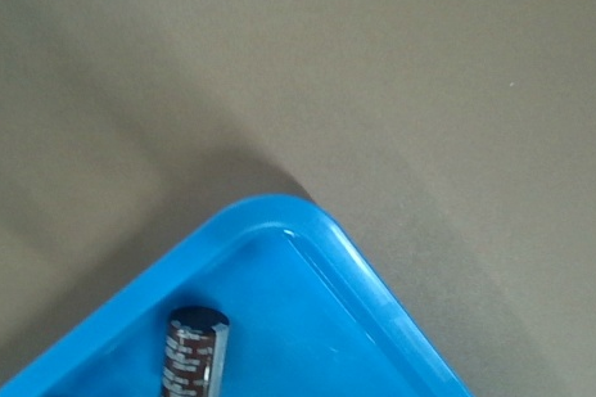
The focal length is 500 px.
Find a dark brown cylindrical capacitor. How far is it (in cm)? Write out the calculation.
Position in the image: (195, 329)
Opposite edges: (165, 359), (223, 364)
Size in the image = √((223 − 165)² + (364 − 359)²) = 58 px
Actual size ≈ 2.6 cm
Depth = focal length × actual size / size in the image = 500 × 2.6 / 58 = 22.4 cm
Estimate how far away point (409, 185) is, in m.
0.236
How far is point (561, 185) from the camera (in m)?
0.239
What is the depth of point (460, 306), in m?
0.256
